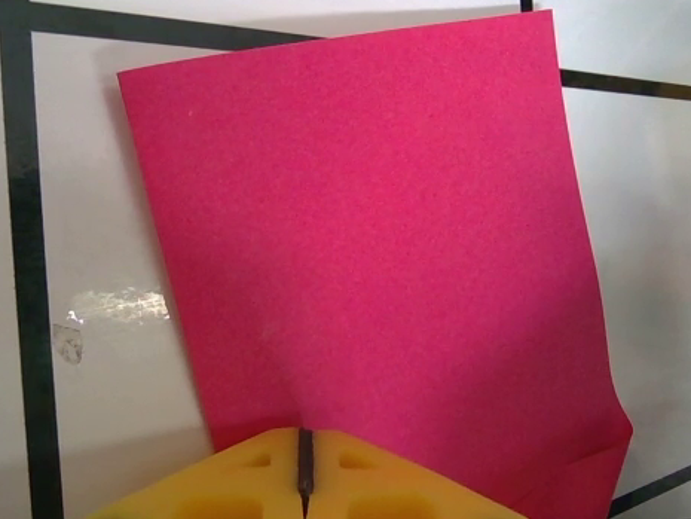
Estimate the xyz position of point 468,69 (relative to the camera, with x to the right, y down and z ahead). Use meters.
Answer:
(0.024, -0.038, 0.117)

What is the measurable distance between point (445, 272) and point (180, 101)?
5.8cm

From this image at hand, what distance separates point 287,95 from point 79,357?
0.168ft

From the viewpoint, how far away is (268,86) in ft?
0.31

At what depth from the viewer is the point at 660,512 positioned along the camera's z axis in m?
0.15

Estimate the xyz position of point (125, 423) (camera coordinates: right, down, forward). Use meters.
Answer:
(-0.031, 0.023, 0.082)

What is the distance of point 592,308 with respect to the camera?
13.9 cm

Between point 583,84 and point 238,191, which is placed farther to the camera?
point 583,84

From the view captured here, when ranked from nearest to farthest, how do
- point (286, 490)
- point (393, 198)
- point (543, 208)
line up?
1. point (286, 490)
2. point (393, 198)
3. point (543, 208)

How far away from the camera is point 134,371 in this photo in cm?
8.2

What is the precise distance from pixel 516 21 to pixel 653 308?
79 millimetres

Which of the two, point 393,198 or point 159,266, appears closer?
point 159,266

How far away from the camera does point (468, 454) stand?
118 millimetres

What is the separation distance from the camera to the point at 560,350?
13.3cm

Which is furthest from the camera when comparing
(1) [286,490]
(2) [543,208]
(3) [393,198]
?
(2) [543,208]

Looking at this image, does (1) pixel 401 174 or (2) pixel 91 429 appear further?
(1) pixel 401 174

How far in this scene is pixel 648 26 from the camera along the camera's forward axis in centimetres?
15.2

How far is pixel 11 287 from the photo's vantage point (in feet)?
0.24

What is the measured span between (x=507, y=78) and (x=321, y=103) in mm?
46

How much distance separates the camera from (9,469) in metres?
0.07

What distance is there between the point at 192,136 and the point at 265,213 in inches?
0.65

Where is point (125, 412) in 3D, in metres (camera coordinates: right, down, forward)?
(-0.031, 0.022, 0.082)
